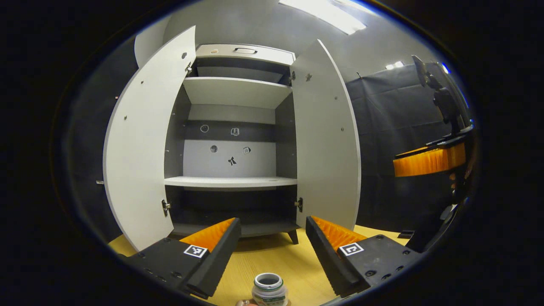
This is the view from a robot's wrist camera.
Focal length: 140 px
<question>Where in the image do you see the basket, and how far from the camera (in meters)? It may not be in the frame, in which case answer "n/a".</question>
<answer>n/a</answer>
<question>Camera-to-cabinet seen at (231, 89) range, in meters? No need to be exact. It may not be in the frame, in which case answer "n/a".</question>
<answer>0.53 meters.</answer>
